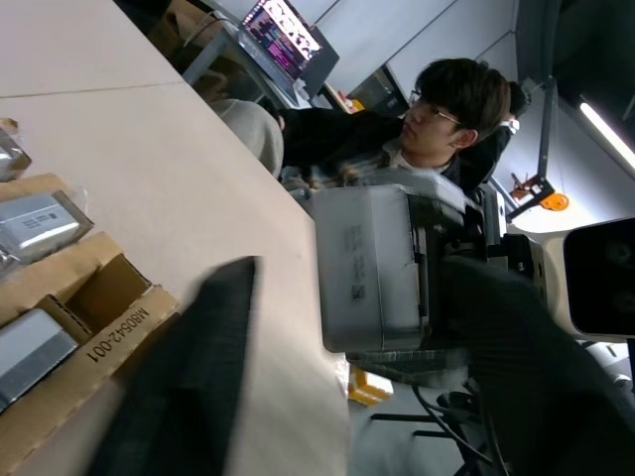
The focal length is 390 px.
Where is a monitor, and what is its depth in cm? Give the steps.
Pixel: (274, 24)
Edges: (266, 51), (301, 18)
Size in the image = sqrt((301 - 266)**2 + (51 - 18)**2) = 48 px
True size ~ 17.6 cm
Depth = focal length * true size / size in the image = 390 * 17.6 / 48 = 143.0 cm
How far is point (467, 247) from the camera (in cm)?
15.0
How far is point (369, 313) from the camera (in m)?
0.097
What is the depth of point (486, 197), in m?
0.158
